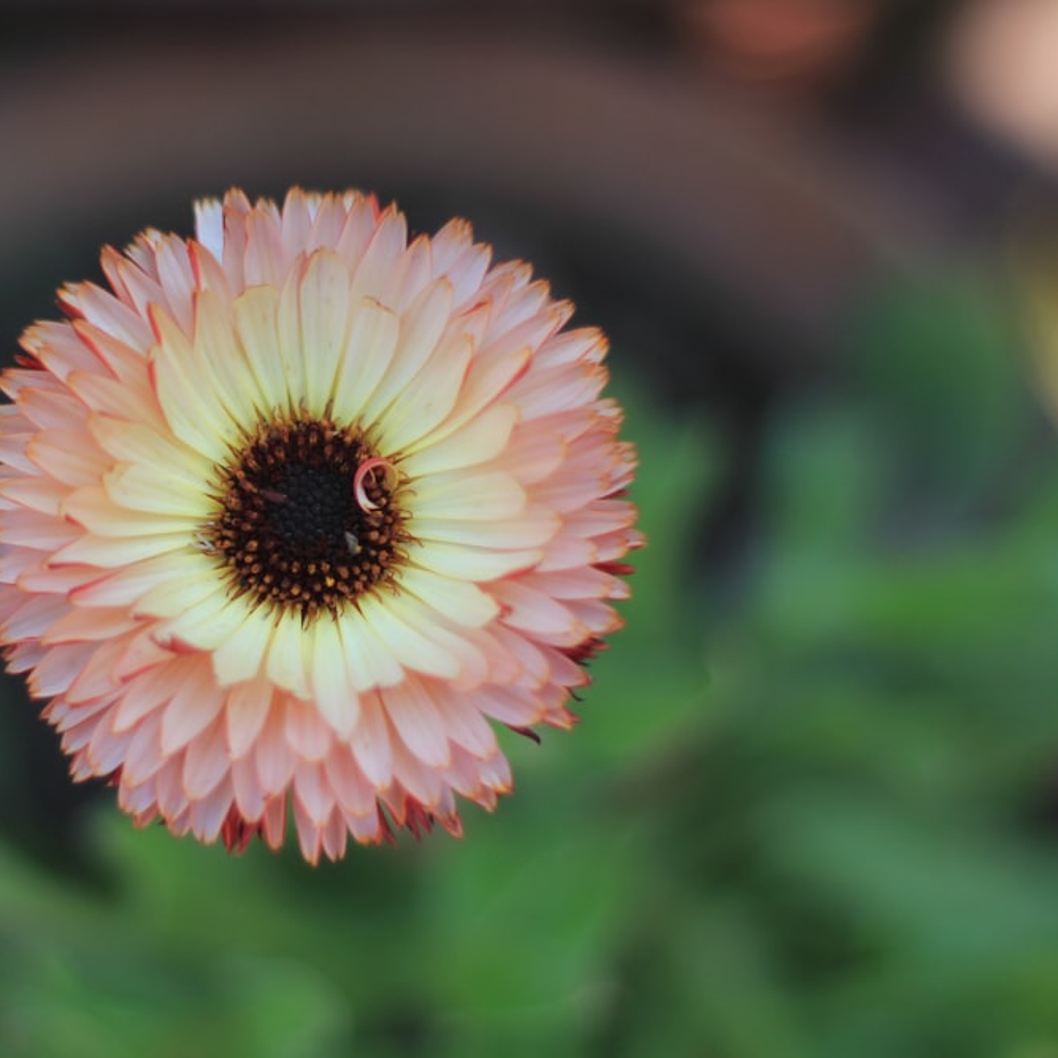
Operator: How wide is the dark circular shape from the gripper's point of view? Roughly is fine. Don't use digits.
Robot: two centimetres
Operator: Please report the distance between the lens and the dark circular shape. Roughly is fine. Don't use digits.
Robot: twenty-five centimetres
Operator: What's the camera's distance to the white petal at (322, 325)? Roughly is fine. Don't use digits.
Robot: twenty-three centimetres
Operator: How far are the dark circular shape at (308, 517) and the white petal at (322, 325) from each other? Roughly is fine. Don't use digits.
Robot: three centimetres
